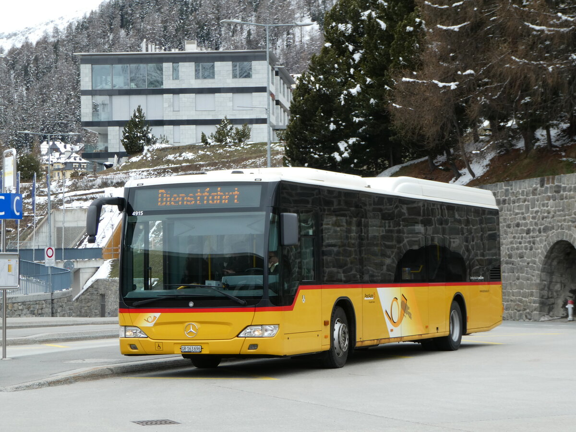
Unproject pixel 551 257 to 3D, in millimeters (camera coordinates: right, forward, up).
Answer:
(9265, 31547, -1444)

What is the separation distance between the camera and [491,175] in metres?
36.0

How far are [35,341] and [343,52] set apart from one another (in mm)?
30643

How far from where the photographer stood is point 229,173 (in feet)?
42.8

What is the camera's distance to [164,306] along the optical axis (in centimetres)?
1253

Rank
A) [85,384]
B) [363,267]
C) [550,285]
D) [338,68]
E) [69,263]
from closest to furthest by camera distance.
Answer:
[85,384] → [363,267] → [550,285] → [338,68] → [69,263]

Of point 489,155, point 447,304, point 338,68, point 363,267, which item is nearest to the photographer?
point 363,267

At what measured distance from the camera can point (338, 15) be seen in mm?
47438

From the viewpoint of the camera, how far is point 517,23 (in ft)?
104

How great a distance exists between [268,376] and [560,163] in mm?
22714

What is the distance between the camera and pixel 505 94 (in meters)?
33.4

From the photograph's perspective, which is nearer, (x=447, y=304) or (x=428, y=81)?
(x=447, y=304)

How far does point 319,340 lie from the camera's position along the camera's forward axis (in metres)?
13.1

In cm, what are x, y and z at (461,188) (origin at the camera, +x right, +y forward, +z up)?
(355, 1841, 56)

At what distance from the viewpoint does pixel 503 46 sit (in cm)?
3200

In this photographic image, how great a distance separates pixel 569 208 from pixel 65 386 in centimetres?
2238

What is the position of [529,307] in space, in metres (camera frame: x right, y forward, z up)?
(8.62, 32.03, -3.28)

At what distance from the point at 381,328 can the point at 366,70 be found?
30.5 meters

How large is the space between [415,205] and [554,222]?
16.0m

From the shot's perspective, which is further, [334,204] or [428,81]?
[428,81]

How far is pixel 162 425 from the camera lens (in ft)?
27.6

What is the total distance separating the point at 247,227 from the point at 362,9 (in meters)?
36.3
